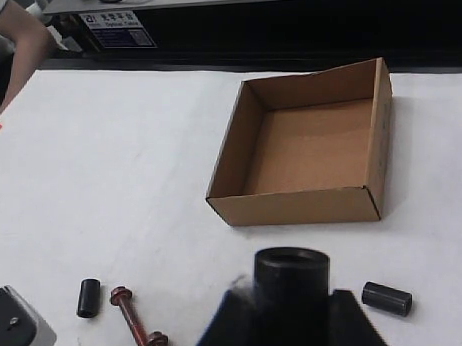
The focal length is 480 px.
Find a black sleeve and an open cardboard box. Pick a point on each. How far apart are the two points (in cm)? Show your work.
Black sleeve: pixel (291, 329), depth ≈ 10.5 cm
Open cardboard box: pixel (307, 203), depth ≈ 40.3 cm
Offset in the image plane ≈ 2.2 cm
Depth offset = 40.3 - 10.5 = 29.8 cm
Distance = √(offset in the image plane² + depth offset²) = √(2.2² + 29.8²) = 29.9 cm
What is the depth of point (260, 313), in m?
0.107
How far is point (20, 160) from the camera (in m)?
0.658
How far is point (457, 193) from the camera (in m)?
0.396
